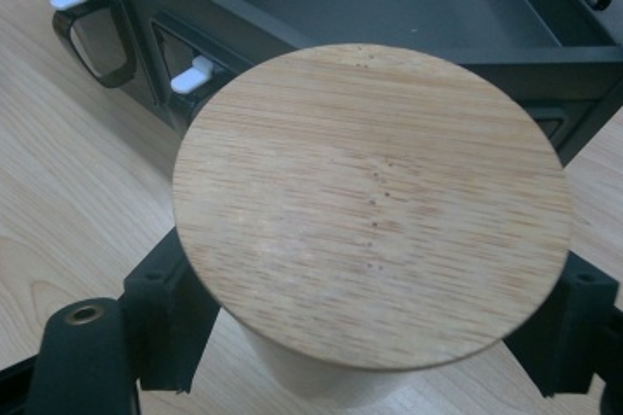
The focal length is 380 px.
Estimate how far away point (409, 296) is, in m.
0.054
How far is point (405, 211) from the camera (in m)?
0.061
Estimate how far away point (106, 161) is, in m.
0.265
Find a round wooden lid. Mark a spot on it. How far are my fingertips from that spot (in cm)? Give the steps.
Where the fingertips would meet: pixel (344, 229), depth ≈ 11.2 cm
Round wooden lid: pixel (372, 194), depth ≈ 6.2 cm
Ahead = object depth - fingertip depth = 6.2 - 11.2 = -5.0 cm
Right of the fingertips ≈ 0.1 cm
Down from the fingertips ≈ -0.9 cm
Straight-line distance = √(ahead² + right² + down²) = √((-5.0)² + 0.1² + (-0.9)²) = 5.1 cm
